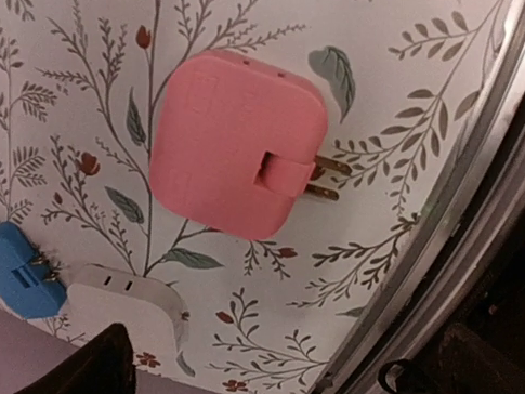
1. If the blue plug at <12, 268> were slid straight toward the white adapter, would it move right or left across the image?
Right.
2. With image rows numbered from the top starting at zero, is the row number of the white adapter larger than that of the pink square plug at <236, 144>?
Yes.
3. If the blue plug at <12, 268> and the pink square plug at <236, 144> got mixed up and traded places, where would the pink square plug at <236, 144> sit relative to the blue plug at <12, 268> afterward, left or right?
Left.
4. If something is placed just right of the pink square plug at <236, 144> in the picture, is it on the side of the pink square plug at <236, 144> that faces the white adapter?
No.
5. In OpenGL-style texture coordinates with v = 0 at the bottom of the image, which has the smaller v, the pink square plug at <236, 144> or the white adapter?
The white adapter.
